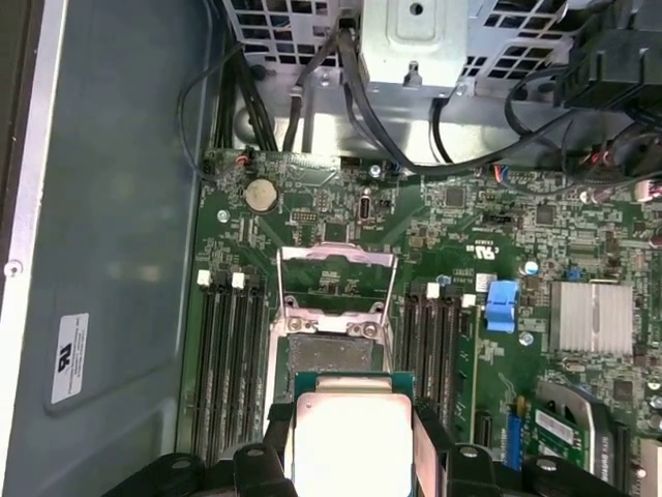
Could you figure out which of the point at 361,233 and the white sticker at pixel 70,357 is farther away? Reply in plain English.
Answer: Given the point at 361,233 and the white sticker at pixel 70,357, the farther one from the lens is the point at 361,233.
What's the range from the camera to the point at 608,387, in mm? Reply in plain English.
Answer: Along the camera's viewing axis, the point at 608,387 is 250 millimetres out.
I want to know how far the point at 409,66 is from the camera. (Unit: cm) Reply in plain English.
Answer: The depth of the point at 409,66 is 18.4 centimetres.
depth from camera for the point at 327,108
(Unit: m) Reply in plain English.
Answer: In this image, the depth of the point at 327,108 is roughly 0.282 metres.
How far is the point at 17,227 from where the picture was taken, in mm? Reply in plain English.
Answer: Relative to the camera, the point at 17,227 sits at a depth of 110 millimetres.
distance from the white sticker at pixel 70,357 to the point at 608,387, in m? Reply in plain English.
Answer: The actual distance between the white sticker at pixel 70,357 and the point at 608,387 is close to 0.288 metres.
